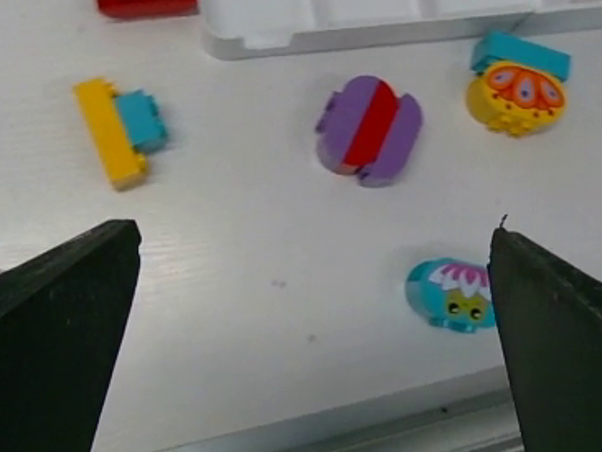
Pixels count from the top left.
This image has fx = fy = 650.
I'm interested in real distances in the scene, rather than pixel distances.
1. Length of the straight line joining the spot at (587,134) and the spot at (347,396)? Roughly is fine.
About 26 centimetres
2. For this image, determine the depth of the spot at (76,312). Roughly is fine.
About 12 centimetres
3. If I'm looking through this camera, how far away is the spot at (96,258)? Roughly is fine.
About 13 centimetres
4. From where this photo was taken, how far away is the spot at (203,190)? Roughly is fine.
About 42 centimetres
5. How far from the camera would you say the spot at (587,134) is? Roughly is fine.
About 47 centimetres
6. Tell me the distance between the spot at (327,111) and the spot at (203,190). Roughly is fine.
About 9 centimetres
